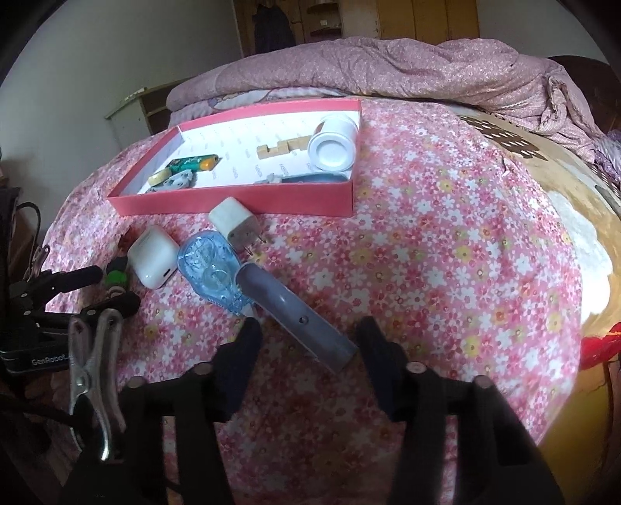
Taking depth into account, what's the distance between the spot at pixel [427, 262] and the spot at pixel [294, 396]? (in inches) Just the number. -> 4.3
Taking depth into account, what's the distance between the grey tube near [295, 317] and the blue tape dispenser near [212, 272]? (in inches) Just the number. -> 2.6
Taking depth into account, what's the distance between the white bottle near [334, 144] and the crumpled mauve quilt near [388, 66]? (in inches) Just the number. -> 24.9
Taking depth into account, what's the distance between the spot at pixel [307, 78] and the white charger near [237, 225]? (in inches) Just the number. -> 27.7
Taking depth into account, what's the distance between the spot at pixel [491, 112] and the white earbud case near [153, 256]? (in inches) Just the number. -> 35.1
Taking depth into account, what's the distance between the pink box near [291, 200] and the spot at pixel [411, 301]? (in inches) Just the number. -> 4.0
